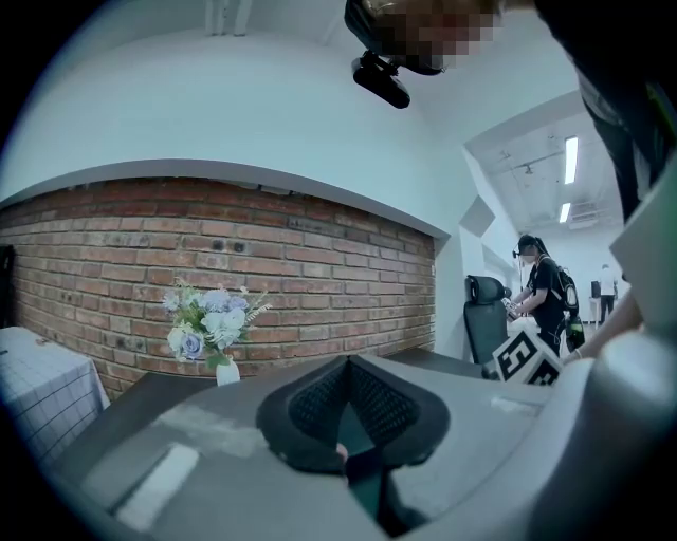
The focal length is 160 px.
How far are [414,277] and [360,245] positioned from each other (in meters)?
0.372

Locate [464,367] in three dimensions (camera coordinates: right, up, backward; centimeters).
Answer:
(48.7, -37.0, -48.5)

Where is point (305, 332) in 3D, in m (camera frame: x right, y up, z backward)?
(-0.131, -0.208, -0.542)

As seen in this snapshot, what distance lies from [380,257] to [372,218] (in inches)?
7.54

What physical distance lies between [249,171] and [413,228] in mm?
841

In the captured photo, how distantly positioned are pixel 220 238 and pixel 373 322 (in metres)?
0.673

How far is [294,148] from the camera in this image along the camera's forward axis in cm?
43.5

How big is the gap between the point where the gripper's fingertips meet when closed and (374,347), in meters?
0.637

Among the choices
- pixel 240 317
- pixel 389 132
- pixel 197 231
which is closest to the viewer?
pixel 240 317

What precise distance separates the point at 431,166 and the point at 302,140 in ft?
2.796

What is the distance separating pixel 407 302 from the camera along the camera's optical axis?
786 mm

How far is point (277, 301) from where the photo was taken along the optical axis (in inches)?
20.07

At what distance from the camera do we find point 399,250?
2.588 feet

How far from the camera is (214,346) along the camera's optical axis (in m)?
0.243

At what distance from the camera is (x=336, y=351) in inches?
23.15

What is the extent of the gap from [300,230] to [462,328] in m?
0.943

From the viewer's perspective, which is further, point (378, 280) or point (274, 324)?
point (378, 280)

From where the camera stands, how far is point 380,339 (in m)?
0.685

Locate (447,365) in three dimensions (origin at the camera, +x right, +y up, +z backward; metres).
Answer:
(0.437, -0.376, -0.534)

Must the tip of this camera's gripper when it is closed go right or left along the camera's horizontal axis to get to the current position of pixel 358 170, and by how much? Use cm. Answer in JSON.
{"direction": "right", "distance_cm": 5.4}

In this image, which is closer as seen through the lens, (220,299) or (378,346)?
(220,299)

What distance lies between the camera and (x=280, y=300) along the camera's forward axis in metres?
0.514

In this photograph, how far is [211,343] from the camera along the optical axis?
240 mm

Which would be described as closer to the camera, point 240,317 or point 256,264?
point 240,317

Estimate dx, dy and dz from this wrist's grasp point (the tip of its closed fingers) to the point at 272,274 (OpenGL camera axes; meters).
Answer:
(-0.241, 0.053, -0.400)

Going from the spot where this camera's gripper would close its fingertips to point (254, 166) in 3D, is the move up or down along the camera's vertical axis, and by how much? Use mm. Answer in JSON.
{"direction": "up", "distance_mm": 369}

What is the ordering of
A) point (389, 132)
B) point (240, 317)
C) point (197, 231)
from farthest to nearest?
1. point (389, 132)
2. point (197, 231)
3. point (240, 317)
